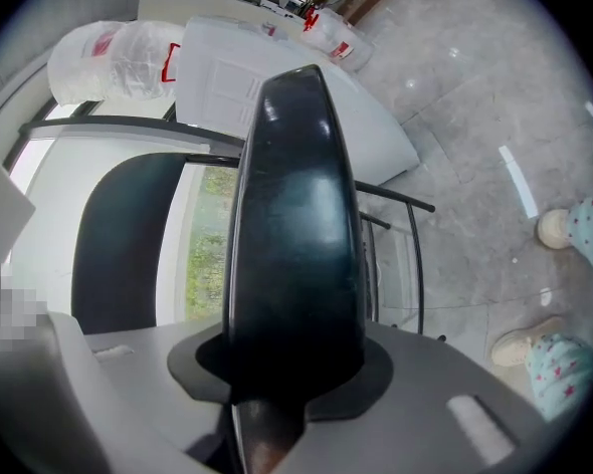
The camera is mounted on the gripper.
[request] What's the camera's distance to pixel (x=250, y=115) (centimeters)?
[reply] 30.6 cm
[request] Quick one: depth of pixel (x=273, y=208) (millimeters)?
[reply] 83 mm
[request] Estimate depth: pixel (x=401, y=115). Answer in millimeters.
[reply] 545 mm
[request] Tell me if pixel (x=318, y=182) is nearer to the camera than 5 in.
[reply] yep
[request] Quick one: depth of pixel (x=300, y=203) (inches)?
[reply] 3.3 in
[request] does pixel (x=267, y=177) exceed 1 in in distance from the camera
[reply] yep
